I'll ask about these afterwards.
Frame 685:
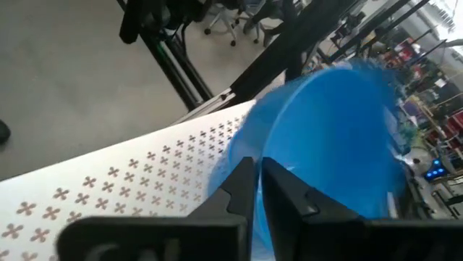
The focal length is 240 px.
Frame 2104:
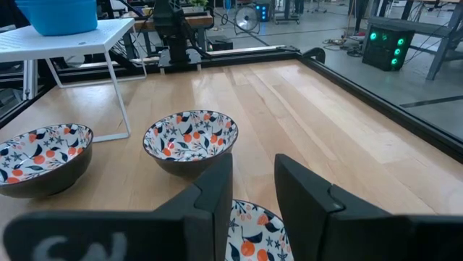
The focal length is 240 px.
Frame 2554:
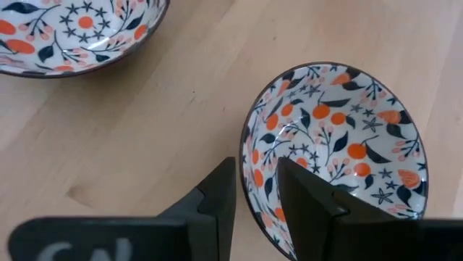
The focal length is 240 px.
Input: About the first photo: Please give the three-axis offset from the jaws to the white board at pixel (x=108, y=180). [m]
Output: left by 0.095 meters, down by 0.032 meters, forward by 0.041 meters
